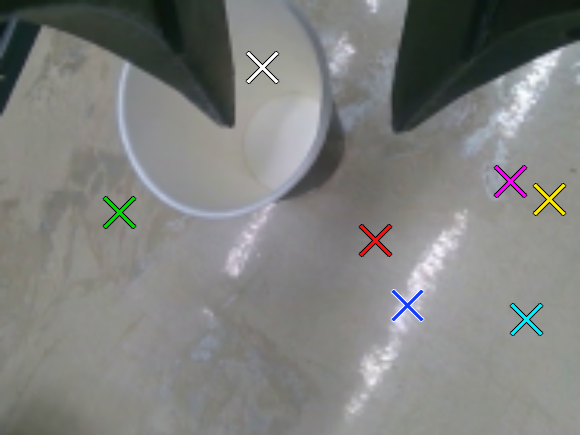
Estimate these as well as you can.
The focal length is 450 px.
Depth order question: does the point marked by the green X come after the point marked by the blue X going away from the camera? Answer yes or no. yes
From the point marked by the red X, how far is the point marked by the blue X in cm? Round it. 4 cm
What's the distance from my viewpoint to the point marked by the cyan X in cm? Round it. 24 cm
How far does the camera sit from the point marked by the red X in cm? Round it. 26 cm
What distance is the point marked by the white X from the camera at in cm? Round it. 26 cm
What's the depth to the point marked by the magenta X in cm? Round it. 24 cm
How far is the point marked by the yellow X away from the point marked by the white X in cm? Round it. 17 cm
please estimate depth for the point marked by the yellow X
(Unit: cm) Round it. 23 cm
